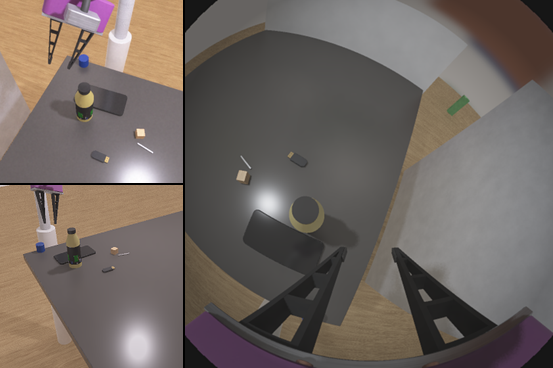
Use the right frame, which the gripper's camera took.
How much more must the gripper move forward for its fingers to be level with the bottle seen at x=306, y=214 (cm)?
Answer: approx. 1.9 cm
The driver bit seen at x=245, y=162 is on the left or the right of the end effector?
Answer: left
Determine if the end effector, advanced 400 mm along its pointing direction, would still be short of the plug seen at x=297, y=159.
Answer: nope
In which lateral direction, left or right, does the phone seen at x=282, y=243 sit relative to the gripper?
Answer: left
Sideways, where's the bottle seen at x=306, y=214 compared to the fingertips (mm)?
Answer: left by 65 mm
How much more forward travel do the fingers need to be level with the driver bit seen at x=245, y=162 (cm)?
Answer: approx. 12.0 cm
